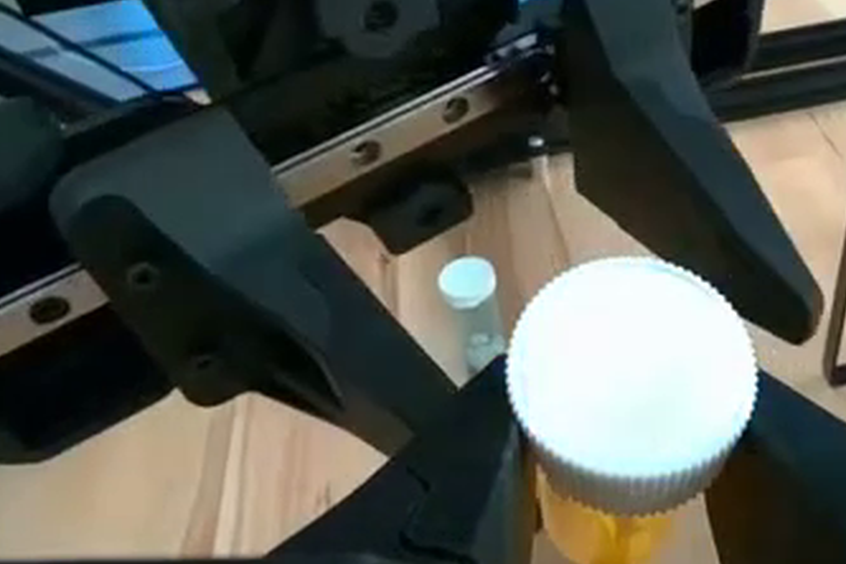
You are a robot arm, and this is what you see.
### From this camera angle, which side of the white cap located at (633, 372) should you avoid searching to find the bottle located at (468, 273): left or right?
right

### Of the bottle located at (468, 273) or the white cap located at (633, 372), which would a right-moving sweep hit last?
the white cap

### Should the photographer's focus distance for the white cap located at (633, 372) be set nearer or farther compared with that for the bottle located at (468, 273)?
nearer

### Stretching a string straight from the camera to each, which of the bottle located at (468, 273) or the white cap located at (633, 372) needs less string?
the white cap

